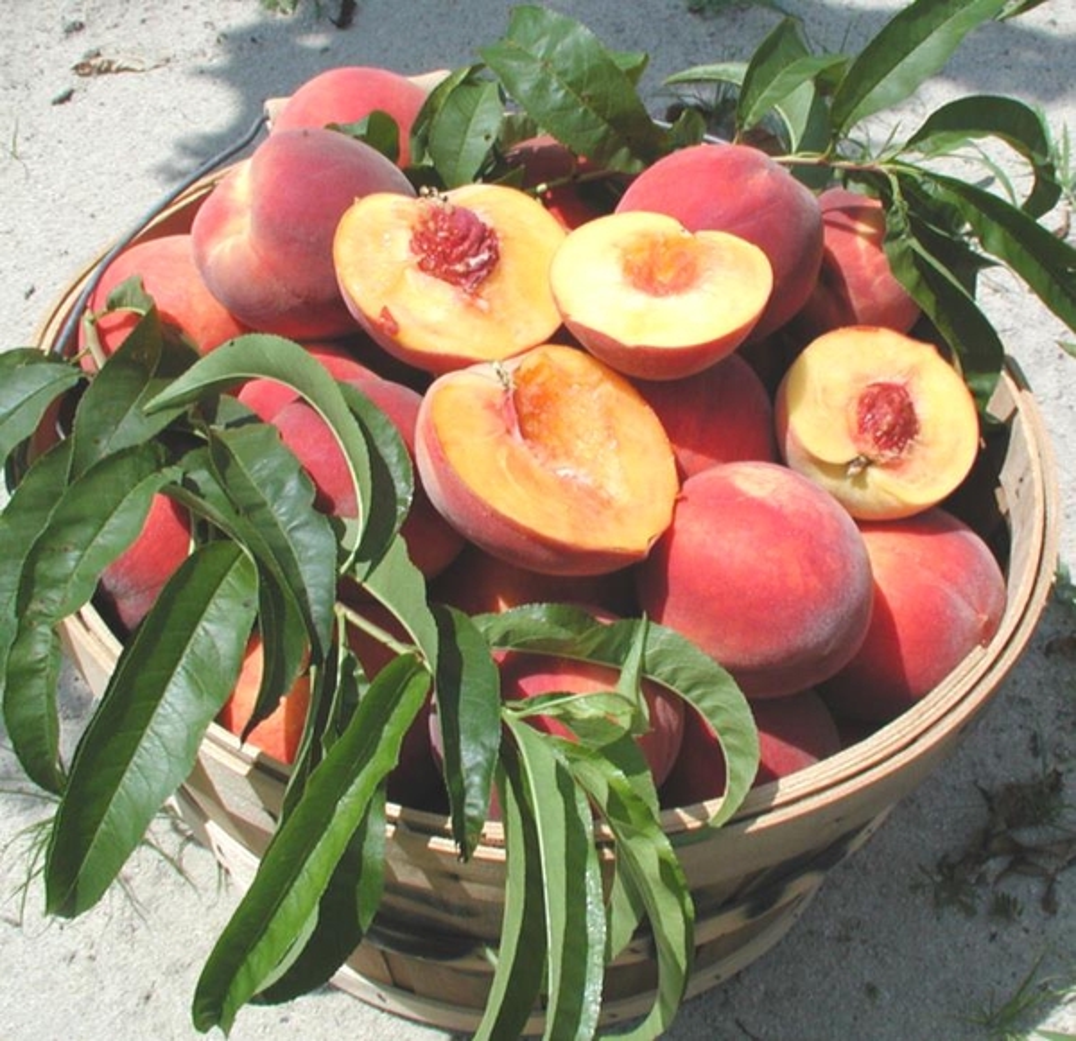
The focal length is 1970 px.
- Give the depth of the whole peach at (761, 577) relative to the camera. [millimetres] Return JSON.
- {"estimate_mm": 619}
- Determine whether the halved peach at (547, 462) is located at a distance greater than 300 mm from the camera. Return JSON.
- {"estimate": true}
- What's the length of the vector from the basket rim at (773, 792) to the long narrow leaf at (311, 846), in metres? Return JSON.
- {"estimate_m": 0.148}
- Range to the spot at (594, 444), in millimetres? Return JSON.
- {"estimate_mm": 646}
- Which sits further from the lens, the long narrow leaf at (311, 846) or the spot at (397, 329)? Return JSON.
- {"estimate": "spot at (397, 329)"}
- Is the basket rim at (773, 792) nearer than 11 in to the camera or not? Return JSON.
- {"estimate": false}
